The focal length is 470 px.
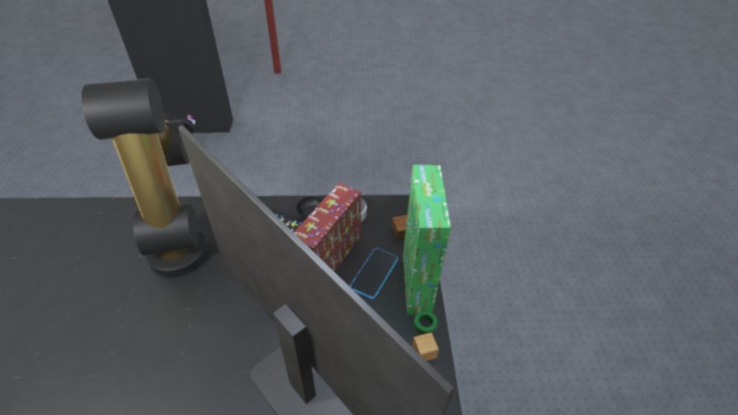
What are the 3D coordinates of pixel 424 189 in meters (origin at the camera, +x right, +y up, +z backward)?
(0.111, 0.035, -0.935)

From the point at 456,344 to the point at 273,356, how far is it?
3.012 feet

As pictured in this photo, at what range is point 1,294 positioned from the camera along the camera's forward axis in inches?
43.34

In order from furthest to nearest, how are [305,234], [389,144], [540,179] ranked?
[389,144], [540,179], [305,234]

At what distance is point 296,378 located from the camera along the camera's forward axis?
0.87m

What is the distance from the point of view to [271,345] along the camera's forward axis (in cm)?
102.4

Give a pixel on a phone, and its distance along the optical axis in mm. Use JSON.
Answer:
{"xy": [374, 273], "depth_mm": 1152}

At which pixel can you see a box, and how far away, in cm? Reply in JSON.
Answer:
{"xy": [333, 226], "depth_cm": 105.5}

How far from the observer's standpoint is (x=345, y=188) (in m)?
1.13

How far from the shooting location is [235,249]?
0.86m

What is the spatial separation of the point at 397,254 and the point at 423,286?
21.5cm

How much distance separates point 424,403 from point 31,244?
115.6cm

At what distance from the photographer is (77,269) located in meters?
1.15

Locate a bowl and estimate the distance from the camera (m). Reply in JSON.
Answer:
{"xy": [307, 205], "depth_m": 1.315}

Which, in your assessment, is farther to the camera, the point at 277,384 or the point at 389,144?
the point at 389,144

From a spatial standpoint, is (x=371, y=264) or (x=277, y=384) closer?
(x=277, y=384)

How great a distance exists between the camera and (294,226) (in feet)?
3.86

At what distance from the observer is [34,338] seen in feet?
3.36

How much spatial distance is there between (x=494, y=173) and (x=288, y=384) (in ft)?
5.67

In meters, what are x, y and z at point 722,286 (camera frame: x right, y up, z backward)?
(1.452, -0.323, -1.929)
